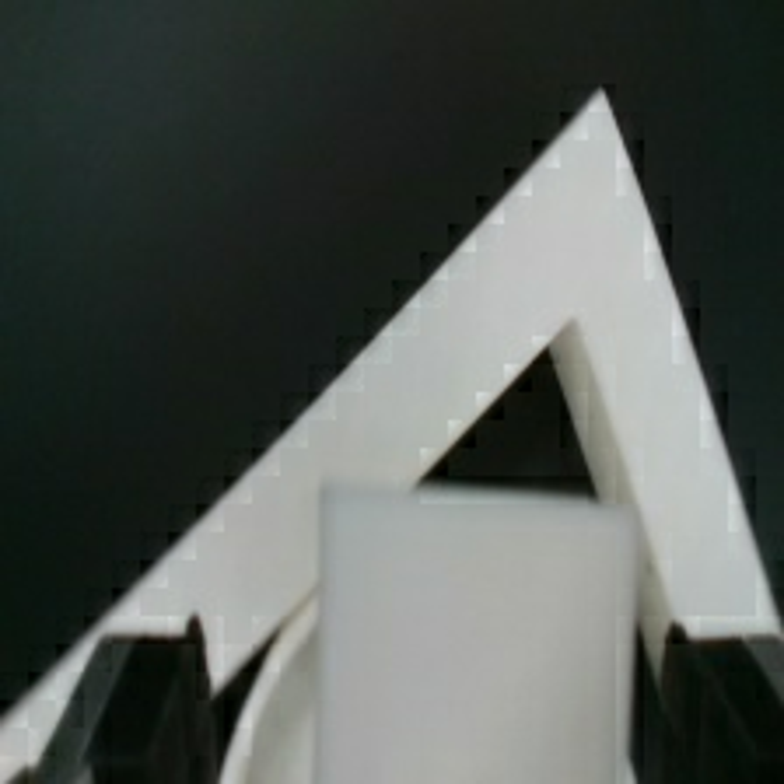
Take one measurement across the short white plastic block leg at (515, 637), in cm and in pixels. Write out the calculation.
Real span ≈ 3.5 cm
Edges: (320, 637), (631, 637)
Span in the image = 631 − 320 = 311 px
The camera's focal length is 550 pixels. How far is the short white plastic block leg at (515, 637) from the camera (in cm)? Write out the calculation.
Distance = focal length × real span ÷ span in the image = 550 × 3.5 ÷ 311 = 6.2 cm
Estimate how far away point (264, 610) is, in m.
0.121
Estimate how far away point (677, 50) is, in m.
0.148
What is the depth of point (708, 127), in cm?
14.9
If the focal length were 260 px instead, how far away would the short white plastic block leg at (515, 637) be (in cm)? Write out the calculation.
Distance = focal length × real span ÷ span in the image = 260 × 3.5 ÷ 311 = 2.9 cm
